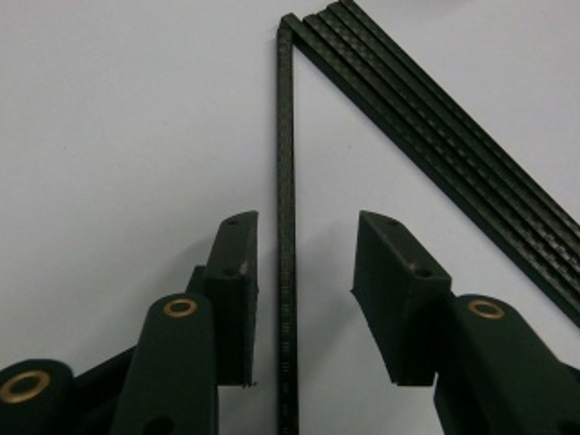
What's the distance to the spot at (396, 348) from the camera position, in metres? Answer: Around 0.077 m
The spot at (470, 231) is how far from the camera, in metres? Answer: Around 0.135 m
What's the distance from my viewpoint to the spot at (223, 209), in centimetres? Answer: Around 12.1 cm
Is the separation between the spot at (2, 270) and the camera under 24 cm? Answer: Yes
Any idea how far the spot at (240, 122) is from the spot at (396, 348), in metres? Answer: Around 0.091 m
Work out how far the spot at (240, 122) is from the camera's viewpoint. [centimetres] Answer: Around 13.5 cm
